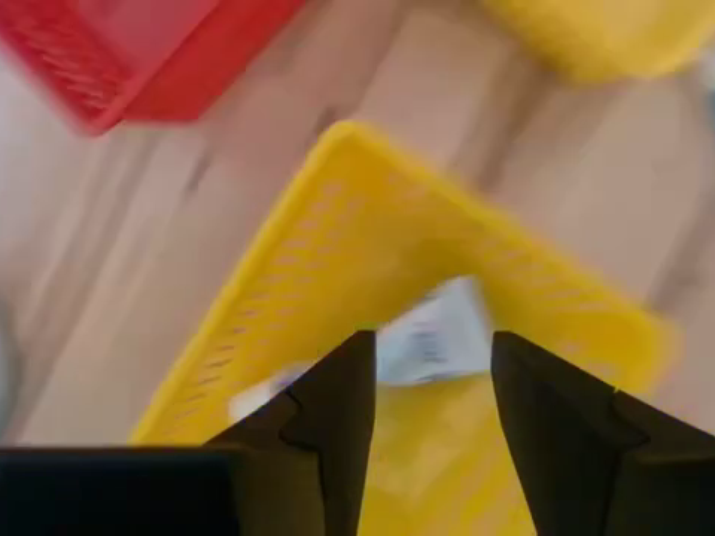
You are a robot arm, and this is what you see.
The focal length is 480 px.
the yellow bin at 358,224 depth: 0.178 m.
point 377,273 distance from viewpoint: 0.186 m.
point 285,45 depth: 0.197 m.
